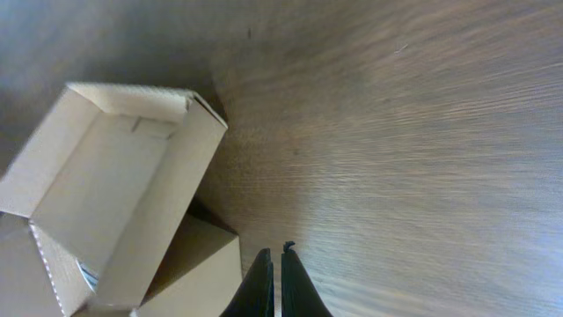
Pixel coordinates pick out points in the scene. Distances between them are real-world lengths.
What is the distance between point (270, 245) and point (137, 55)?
0.211 meters

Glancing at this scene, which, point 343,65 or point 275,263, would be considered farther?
point 275,263

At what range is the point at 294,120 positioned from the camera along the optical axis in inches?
7.31

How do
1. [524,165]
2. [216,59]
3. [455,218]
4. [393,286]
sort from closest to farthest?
[524,165]
[455,218]
[393,286]
[216,59]

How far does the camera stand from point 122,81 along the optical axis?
29.4 centimetres

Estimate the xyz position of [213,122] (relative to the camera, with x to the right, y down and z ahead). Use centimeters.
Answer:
(-4.6, -2.4, 20.2)

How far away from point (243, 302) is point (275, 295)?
20.4 cm

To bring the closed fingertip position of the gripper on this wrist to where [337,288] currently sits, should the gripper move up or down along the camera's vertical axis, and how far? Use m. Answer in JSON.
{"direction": "down", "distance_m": 0.060}

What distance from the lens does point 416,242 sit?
0.161 meters

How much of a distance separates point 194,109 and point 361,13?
113 millimetres

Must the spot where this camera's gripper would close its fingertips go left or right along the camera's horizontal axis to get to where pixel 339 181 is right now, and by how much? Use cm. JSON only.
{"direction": "right", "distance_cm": 3.8}

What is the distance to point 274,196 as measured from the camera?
215 millimetres

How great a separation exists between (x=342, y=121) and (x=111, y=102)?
0.222m

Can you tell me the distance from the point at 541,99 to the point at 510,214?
0.053 meters

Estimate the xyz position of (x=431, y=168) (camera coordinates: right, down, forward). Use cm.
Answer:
(7.8, 0.6, 14.5)

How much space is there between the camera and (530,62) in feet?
0.369

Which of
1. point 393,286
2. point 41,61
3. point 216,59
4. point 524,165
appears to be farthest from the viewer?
point 41,61

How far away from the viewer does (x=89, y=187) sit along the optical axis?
0.251 metres

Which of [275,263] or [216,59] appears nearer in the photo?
[216,59]

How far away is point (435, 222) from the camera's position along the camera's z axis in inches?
5.98

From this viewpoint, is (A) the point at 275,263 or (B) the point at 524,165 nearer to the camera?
(B) the point at 524,165

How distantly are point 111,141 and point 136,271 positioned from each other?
14.5cm

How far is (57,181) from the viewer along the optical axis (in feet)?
0.917

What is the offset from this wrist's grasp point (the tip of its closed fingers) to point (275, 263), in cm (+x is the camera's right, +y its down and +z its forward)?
(-0.2, 5.4, 14.3)

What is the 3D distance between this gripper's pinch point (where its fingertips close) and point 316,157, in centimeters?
9.9

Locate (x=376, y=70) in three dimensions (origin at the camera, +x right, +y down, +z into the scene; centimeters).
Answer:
(5.1, -4.5, 14.7)

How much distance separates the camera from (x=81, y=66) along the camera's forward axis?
0.339 metres
